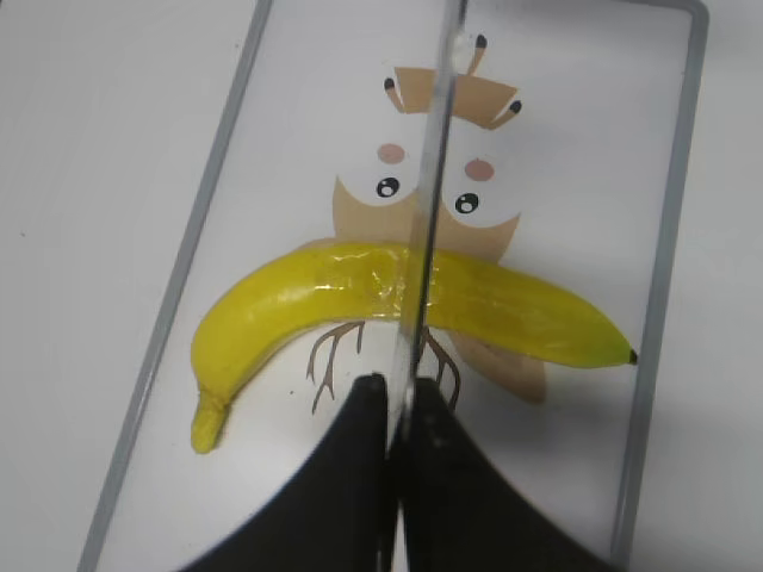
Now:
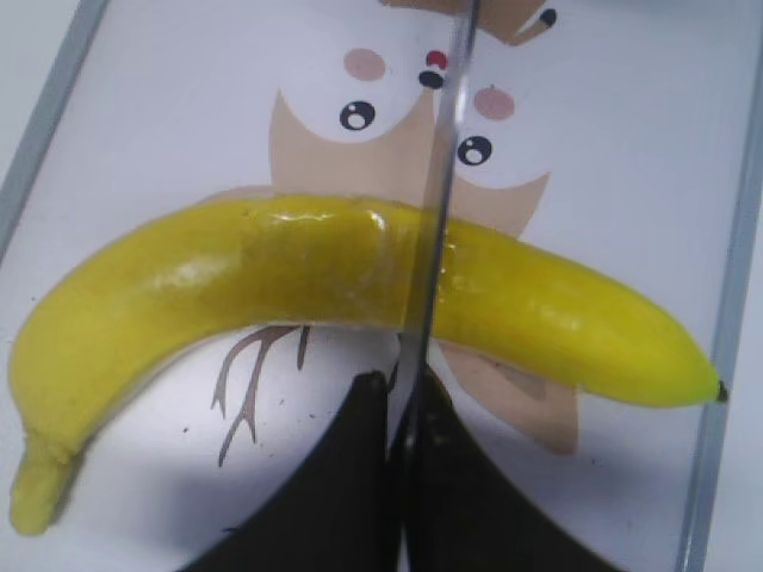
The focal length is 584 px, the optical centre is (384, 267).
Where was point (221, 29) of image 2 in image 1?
[300, 140]
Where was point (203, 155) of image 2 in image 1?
[293, 220]
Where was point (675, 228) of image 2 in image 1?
[612, 246]
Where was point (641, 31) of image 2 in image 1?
[582, 110]
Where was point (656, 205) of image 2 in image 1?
[597, 231]
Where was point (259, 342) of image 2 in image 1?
[333, 336]
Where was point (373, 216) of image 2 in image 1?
[391, 254]
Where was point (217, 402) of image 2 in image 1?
[309, 374]
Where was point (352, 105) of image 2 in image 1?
[384, 181]
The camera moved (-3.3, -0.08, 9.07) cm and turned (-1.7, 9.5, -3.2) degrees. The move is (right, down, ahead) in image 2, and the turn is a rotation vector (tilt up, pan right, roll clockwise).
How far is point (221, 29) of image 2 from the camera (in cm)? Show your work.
Match in image 1: (300, 140)
Lens distortion: small
Without the rotation = (300, 140) rotated by (1.7, -9.5, 3.2) degrees = (205, 109)
Shift in y = 109 - 29 = 80 px
Pixels from centre = 109 - 267 = -158 px
Depth = (focal length * move down - pixels from centre * move ahead) / shift = (584 * (-0.08) - (-158) * 9.07) / 80 = (-46.72 - (-1433.06)) / 80 = 1386.34 / 80 = 17.3 cm
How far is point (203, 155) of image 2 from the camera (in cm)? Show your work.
Match in image 1: (293, 220)
Lens distortion: small
Without the rotation = (293, 220) rotated by (1.7, -9.5, 3.2) degrees = (193, 192)
Shift in y = 192 - 155 = 37 px
Pixels from centre = 192 - 267 = -75 px
Depth = (focal length * move down - pixels from centre * move ahead) / shift = (584 * (-0.08) - (-75) * 9.07) / 37 = (-46.72 - (-680.25)) / 37 = 633.53 / 37 = 17.1 cm
